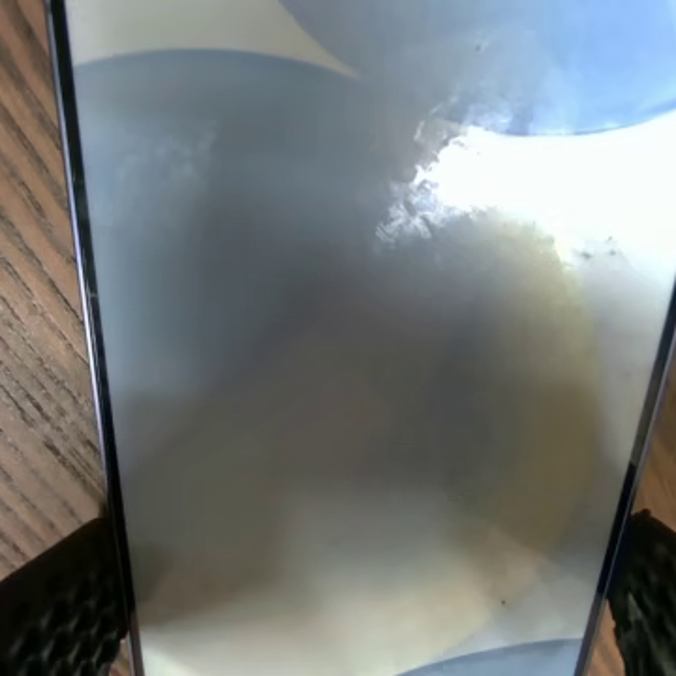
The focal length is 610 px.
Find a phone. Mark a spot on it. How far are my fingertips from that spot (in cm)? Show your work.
Where the fingertips would meet: pixel (348, 555), depth: about 9.5 cm
Phone: pixel (393, 184), depth: about 7.6 cm
Ahead = object depth - fingertip depth = 7.6 - 9.5 = -1.9 cm
Right of the fingertips: about 0.6 cm
Down from the fingertips: about -5.3 cm
Straight-line distance = sqrt(ahead^2 + right^2 + down^2) = sqrt((-1.9)^2 + 0.6^2 + (-5.3)^2) = 5.7 cm
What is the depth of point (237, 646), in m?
0.102
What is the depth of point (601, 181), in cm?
7.7
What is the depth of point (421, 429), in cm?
8.9
